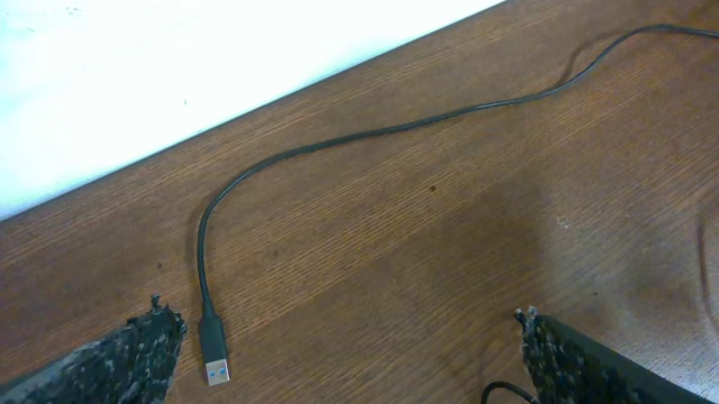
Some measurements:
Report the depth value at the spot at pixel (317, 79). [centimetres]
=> about 30.3 centimetres
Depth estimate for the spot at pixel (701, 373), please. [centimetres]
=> about 25.1 centimetres
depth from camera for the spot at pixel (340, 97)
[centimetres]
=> about 29.8 centimetres
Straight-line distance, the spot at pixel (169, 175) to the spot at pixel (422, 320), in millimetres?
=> about 206 millimetres
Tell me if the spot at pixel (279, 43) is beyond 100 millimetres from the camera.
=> yes
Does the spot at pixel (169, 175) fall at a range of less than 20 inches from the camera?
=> yes
